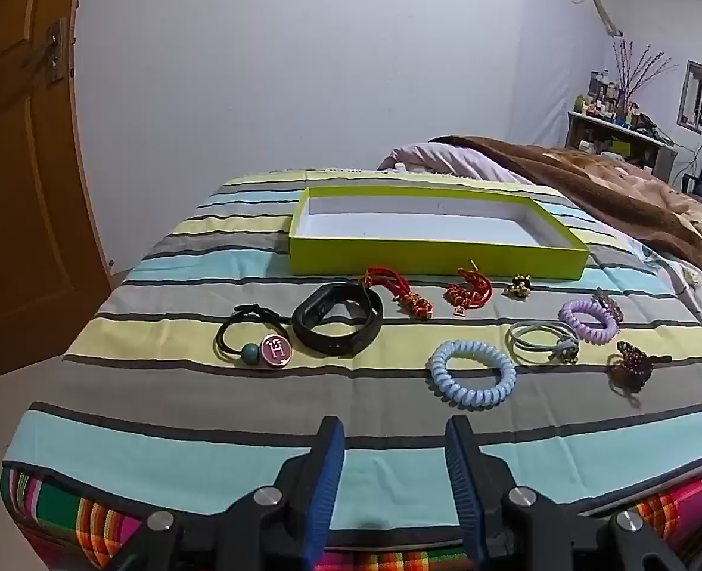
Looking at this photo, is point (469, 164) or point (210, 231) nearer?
point (210, 231)

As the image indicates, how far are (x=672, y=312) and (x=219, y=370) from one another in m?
0.409

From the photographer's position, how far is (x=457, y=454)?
9.1 centimetres

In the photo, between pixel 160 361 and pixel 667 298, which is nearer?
pixel 160 361

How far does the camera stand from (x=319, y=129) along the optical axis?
1400 mm

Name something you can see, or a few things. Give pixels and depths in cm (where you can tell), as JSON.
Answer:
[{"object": "striped cloth", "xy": [220, 447], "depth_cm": 16.2}, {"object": "blue coil tie", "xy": [473, 373]}, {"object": "pink charm", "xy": [276, 351], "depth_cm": 21.7}, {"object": "empty lime-green box", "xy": [434, 262], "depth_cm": 30.2}, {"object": "black band", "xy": [339, 318]}, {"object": "grey tie", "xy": [541, 339]}]

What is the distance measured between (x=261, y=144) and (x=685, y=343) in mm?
1414

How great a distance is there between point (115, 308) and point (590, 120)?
2710mm

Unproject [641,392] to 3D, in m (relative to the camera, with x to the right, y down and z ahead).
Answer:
(0.197, 0.067, 0.183)

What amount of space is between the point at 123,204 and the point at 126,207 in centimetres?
2.1

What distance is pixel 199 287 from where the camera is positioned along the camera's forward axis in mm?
292

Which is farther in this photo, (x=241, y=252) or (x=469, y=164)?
(x=469, y=164)

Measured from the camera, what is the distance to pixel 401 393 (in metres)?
0.195

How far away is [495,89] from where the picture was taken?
5.435 ft

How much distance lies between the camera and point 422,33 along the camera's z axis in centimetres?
134.0

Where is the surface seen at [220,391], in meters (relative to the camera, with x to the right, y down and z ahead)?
(-0.076, 0.058, 0.195)

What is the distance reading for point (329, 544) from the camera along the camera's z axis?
0.120 m

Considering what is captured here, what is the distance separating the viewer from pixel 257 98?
4.030 feet
